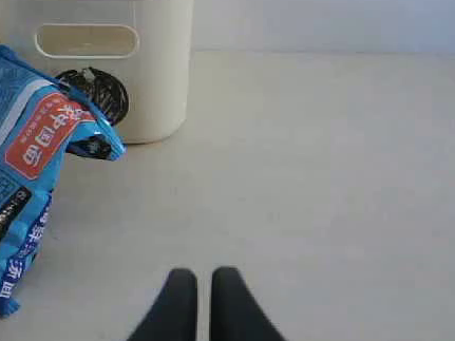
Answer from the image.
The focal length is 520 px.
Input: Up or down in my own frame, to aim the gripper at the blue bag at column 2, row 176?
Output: The gripper should go down.
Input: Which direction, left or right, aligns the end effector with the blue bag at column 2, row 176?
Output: The answer is left.
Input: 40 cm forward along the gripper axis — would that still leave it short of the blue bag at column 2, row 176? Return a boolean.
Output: false
